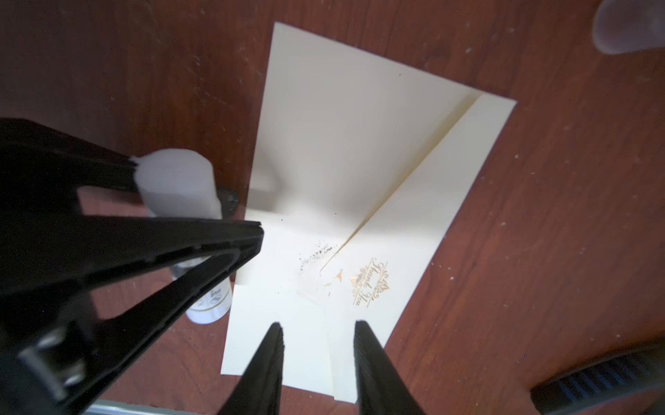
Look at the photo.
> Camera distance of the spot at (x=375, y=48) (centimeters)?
Around 10.1 cm
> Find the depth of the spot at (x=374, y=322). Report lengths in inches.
Around 6.3 in
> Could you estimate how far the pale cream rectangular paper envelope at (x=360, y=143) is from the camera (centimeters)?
Around 11.5 cm
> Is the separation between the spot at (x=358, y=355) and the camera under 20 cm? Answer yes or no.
Yes
